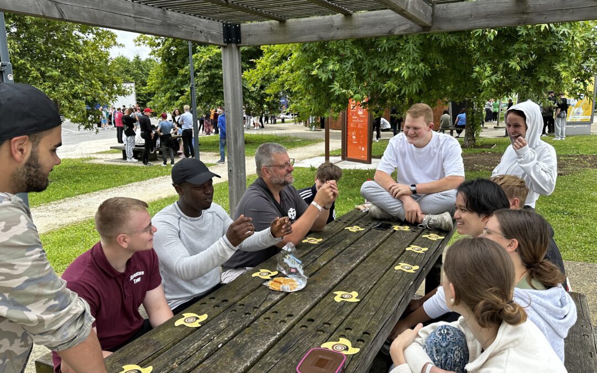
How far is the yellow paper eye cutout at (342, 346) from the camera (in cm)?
191.6
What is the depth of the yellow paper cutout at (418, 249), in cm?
327.3
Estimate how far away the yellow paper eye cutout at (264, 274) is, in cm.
275.2
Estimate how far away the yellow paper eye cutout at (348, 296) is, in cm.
243.8
